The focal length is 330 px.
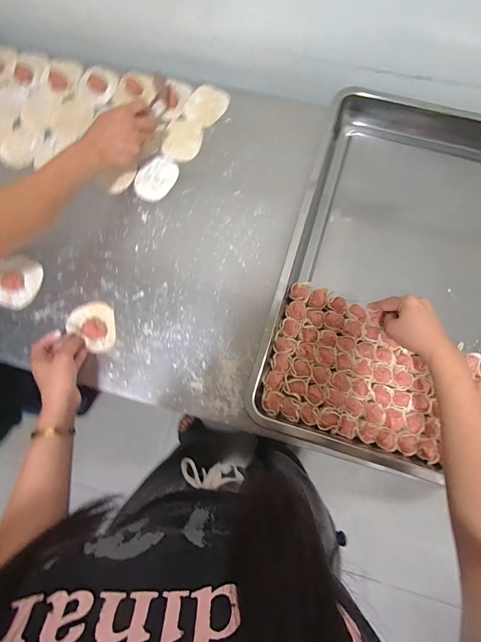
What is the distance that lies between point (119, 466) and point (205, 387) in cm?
87.8

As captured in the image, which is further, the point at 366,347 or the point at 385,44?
the point at 385,44

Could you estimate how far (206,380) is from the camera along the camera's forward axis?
53.5cm

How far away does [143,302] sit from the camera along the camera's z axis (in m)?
0.564

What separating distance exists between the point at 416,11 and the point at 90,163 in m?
0.657

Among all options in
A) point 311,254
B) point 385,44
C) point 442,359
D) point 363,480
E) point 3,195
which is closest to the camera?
point 442,359

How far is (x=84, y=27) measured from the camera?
0.676 m

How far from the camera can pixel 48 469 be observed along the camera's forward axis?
1.354ft

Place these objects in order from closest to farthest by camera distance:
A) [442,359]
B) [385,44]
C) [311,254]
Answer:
[442,359] < [311,254] < [385,44]

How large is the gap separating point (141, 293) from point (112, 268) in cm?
6.8

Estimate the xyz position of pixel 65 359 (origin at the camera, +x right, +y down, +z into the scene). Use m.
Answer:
(-0.246, 0.052, 0.480)

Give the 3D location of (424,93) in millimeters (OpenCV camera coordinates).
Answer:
(366, -452, 636)

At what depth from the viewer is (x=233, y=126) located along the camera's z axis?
0.608 m

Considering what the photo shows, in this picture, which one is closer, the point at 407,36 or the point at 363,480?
the point at 407,36

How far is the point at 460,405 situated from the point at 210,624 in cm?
31.0

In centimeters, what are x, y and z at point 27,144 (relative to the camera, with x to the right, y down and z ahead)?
(-40.3, -33.7, 63.1)

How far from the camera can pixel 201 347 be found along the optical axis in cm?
54.3

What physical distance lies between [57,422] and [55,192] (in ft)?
1.068

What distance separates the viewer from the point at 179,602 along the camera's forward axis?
195 mm

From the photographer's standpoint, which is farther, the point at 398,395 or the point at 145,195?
the point at 145,195

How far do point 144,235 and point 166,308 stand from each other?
0.138 meters

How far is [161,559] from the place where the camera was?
221 mm

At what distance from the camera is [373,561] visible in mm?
1054
